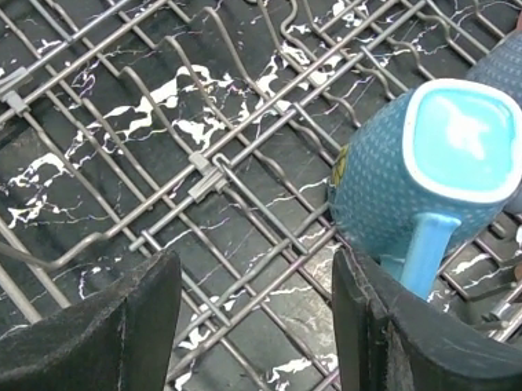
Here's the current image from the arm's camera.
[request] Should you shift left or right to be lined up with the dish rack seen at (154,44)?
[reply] left
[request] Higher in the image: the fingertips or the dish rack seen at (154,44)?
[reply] the dish rack seen at (154,44)
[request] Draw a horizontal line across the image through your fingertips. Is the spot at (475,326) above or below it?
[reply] below
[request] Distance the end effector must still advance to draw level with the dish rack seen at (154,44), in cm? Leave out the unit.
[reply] 21.7
